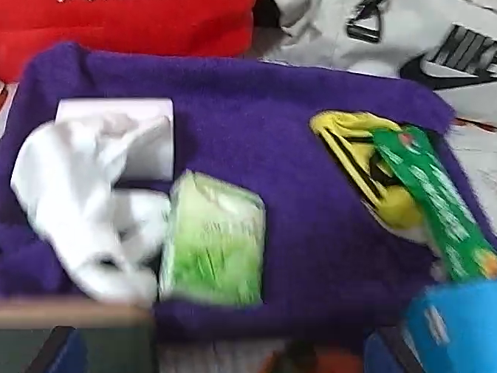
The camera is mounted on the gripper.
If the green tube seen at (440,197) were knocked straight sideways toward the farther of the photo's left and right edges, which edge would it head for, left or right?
Left.
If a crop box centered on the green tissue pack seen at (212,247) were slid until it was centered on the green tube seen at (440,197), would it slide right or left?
Right.
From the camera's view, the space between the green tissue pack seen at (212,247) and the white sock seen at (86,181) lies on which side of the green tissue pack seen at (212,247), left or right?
Left.
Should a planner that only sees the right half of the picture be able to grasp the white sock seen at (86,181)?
No.
